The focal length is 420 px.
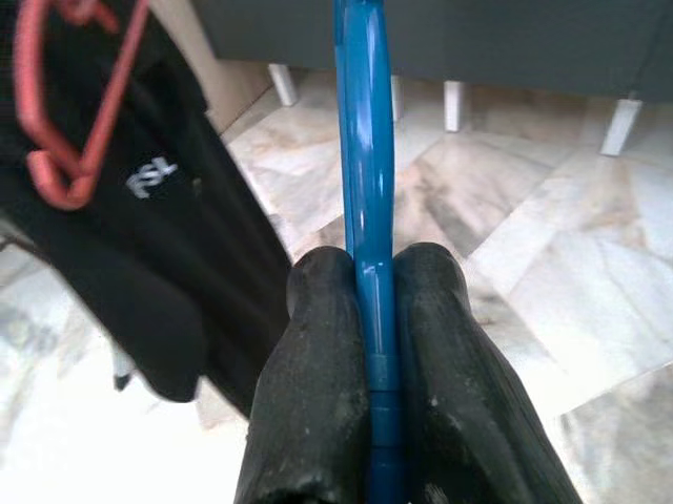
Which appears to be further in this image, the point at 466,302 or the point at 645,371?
the point at 645,371

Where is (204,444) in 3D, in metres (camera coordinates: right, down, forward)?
(-0.248, 0.360, 0.795)

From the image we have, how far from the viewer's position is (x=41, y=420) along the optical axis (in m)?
0.902

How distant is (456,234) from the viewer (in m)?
0.967

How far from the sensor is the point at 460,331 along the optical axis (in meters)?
0.067

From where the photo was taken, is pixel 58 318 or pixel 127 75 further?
pixel 58 318

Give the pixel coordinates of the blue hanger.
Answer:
(362, 179)

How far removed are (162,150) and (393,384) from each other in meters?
0.356

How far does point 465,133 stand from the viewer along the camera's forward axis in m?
1.176

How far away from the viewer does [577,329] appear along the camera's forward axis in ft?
2.572

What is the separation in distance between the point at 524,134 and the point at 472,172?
19.7cm

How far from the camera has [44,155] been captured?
246 mm

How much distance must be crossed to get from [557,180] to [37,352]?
1.326 m

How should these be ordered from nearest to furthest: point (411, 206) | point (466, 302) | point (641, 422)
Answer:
point (466, 302) → point (641, 422) → point (411, 206)

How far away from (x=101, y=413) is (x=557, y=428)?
0.877 m

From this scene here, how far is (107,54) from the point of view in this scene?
0.295 meters

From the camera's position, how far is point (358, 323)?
7.2 cm

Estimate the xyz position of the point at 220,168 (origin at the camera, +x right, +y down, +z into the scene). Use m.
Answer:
(-0.119, -0.089, 0.435)
